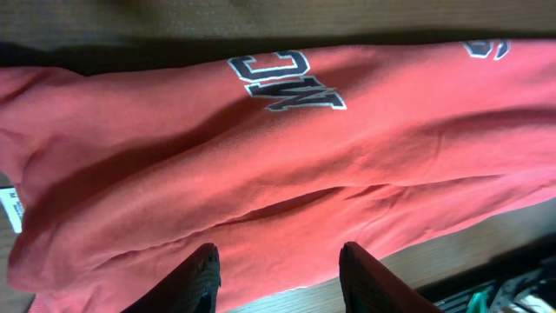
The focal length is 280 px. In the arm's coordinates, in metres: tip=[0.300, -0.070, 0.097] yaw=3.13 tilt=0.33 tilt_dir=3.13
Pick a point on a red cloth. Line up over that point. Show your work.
Red cloth: at (260, 165)
Where the gripper would land: (243, 181)
Gap right in the picture: about 0.009 m
Gap up in the picture: about 0.008 m
Picture right, in the arm's axes = (cos(yaw), sin(yaw)) = (cos(3.13), sin(3.13)) = (-1.000, 0.012)
Picture up, in the arm's axes = (-sin(yaw), cos(yaw)) = (-0.012, -1.000)
Move = gap right * picture right + gap up * picture up = 0.009 * (-1.000, 0.012) + 0.008 * (-0.012, -1.000) = (-0.009, -0.008) m
Target = tip + move = (0.300, -0.070) + (-0.009, -0.008) = (0.291, -0.078) m
Length of the move = sqrt((-0.009)^2 + (-0.008)^2) = 0.012 m
Already lined up (within 0.02 m)? 0.012 < 0.02, so yes
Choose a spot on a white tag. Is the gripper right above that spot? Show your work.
White tag: at (13, 209)
Where the gripper would land: (243, 181)
Gap right in the picture: about -0.126 m
Gap up in the picture: about -0.029 m
Picture right, in the arm's axes = (cos(yaw), sin(yaw)) = (cos(3.13), sin(3.13)) = (-1.000, 0.012)
Picture up, in the arm's axes = (-sin(yaw), cos(yaw)) = (-0.012, -1.000)
Move = gap right * picture right + gap up * picture up = -0.126 * (-1.000, 0.012) + (-0.029) * (-0.012, -1.000) = (0.126, 0.027) m
Target = tip + move = (0.300, -0.070) + (0.126, 0.027) = (0.426, -0.043) m
Length of the move = sqrt(0.126^2 + 0.027^2) = 0.129 m
Lined up (within 0.02 m)? 0.129 >= 0.02, so no
